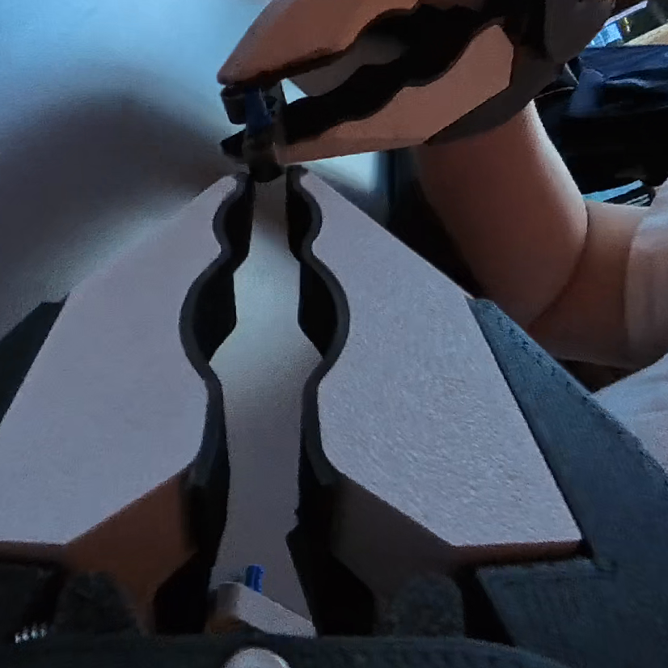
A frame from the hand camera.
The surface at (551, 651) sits 6 cm from the camera.
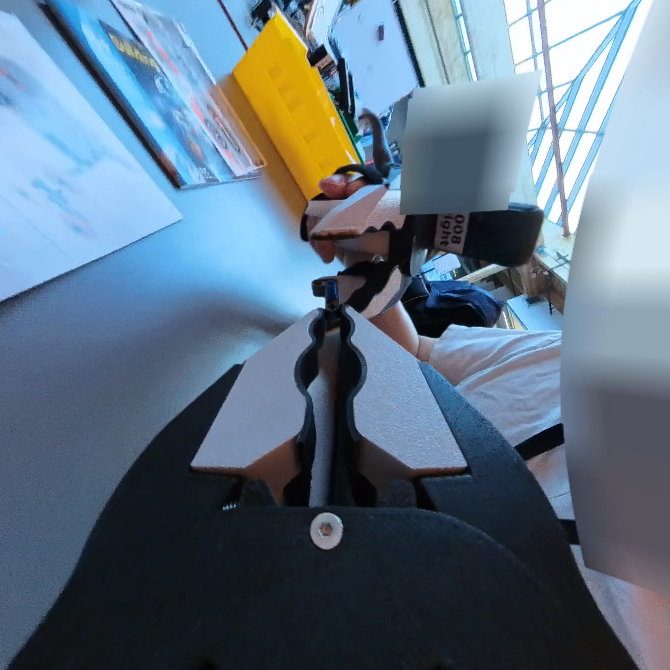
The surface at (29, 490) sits 10 cm from the camera.
